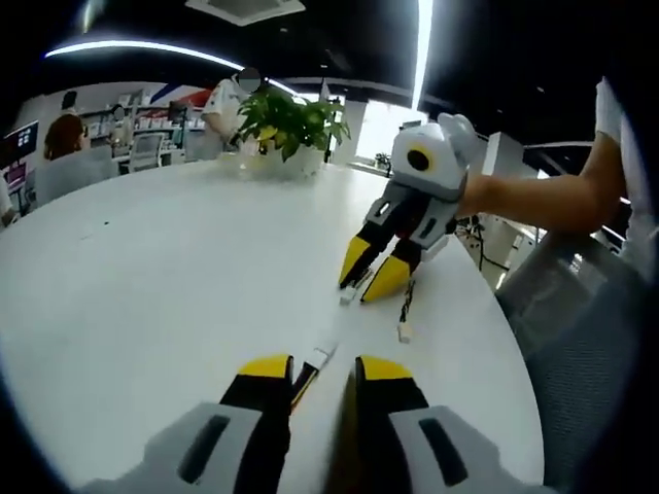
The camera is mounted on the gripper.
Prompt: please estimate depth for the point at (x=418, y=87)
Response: roughly 3030 mm

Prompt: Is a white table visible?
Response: yes

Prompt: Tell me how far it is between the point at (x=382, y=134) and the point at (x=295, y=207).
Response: roughly 5128 mm

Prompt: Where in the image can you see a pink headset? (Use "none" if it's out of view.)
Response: none

